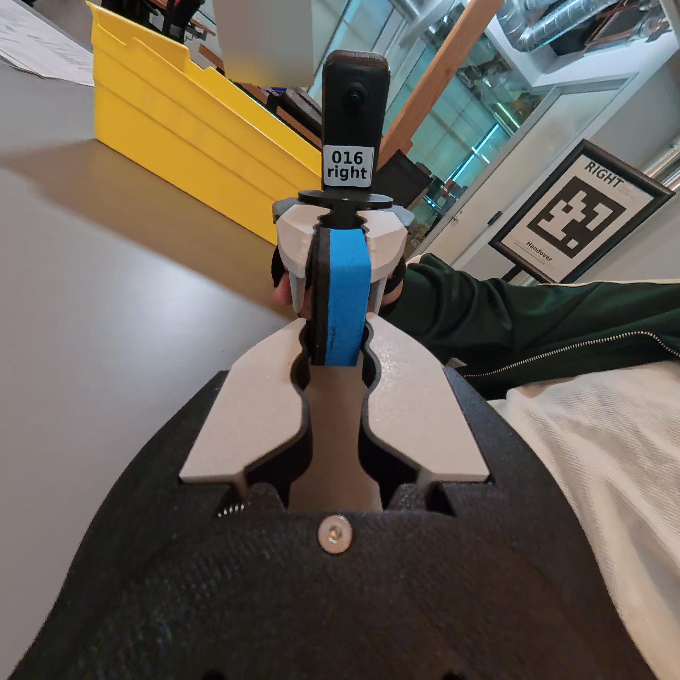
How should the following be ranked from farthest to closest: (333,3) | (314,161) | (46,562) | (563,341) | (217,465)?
(333,3) → (314,161) → (563,341) → (46,562) → (217,465)

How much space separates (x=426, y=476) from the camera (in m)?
0.063

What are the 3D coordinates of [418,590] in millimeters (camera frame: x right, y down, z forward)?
(12, 38, 43)

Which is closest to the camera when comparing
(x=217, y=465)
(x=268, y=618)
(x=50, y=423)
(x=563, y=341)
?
(x=268, y=618)

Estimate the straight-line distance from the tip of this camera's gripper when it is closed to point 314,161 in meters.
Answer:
0.443

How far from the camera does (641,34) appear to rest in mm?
2211

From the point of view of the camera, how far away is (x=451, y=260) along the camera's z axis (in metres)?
3.409

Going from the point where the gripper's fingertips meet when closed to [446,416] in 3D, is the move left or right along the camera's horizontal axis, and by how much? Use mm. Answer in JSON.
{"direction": "right", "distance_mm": 30}

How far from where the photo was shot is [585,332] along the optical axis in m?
0.347

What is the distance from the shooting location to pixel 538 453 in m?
0.248

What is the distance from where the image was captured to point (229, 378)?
9.0cm

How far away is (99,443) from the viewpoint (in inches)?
4.95

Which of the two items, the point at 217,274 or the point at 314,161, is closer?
the point at 217,274

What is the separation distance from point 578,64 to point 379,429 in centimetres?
450.2

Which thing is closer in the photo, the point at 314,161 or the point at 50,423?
the point at 50,423

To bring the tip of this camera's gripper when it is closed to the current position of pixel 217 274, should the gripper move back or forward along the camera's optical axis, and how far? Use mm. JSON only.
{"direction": "forward", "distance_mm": 116}

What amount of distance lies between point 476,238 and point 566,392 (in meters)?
3.388

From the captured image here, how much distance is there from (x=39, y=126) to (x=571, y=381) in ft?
1.913

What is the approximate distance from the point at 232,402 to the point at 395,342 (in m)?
0.060

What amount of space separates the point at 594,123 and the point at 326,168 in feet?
10.995

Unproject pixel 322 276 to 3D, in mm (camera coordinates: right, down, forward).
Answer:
(-6, -23, 101)

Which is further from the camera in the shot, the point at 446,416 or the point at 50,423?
the point at 50,423

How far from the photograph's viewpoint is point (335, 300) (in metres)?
0.105

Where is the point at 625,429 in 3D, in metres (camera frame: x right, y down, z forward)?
(0.248, 0.078, 0.248)

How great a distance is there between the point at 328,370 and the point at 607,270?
304.8 centimetres

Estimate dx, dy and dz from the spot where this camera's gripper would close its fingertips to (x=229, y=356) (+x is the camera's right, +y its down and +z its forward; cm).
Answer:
(-7.7, 2.1, 5.8)

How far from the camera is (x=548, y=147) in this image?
2.828 meters
